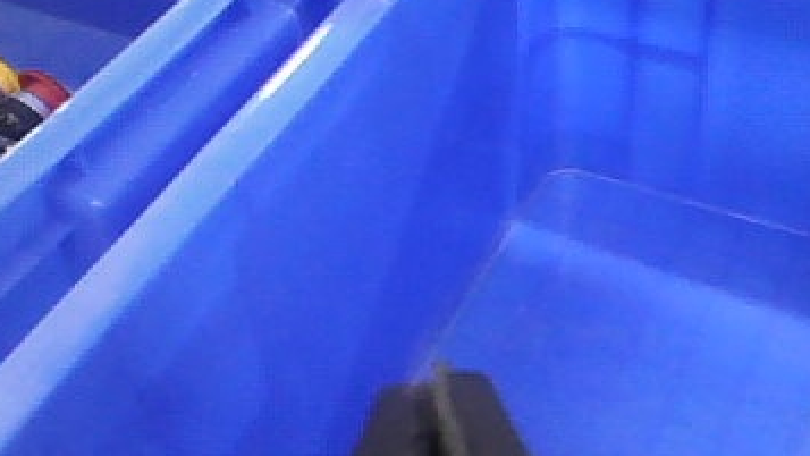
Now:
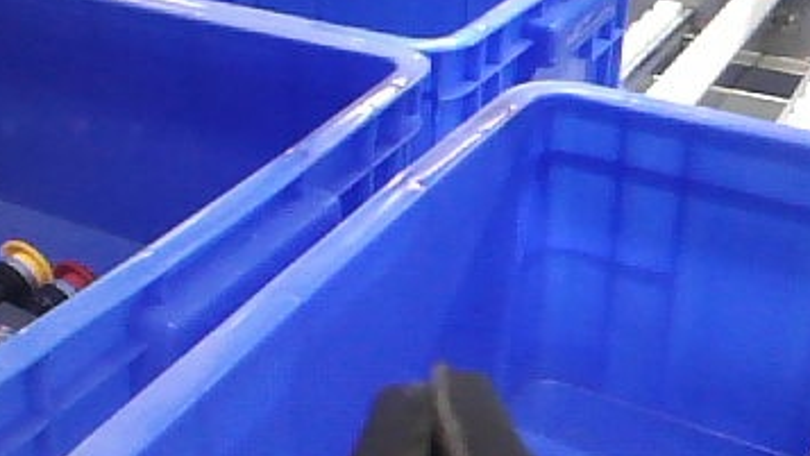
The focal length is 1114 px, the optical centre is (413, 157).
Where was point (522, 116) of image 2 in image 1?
out of view
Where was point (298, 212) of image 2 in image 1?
[247, 34]
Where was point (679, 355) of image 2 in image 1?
[713, 140]
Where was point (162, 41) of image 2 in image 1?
out of view
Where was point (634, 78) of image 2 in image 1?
out of view
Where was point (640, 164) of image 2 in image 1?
out of view
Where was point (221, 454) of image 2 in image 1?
[156, 369]
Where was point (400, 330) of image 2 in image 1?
[378, 166]
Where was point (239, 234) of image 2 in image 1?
[174, 76]
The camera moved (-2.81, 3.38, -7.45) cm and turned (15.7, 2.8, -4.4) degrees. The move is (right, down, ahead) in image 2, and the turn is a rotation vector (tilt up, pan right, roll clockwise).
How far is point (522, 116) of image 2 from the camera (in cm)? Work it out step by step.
Same point in image 1: out of view, so can't triangulate
Estimated depth ≈ 48.2 cm
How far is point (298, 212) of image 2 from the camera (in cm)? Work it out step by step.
Same point in image 1: (247, 34)
Lens distortion: small
Without the rotation = (247, 34) rotated by (-15.7, -2.8, 4.4) degrees = (188, 327)
Disparity in y = 327 − 212 = 115 px
Pixels from centre = 327 − 157 = 170 px
Depth = (focal length × move down − pixels from centre × move ahead) / disparity = (1114 × 3.38 − 170 × (-7.45)) / 115 = (3765.32 − (-1266.5)) / 115 = 5031.82 / 115 = 43.8 cm
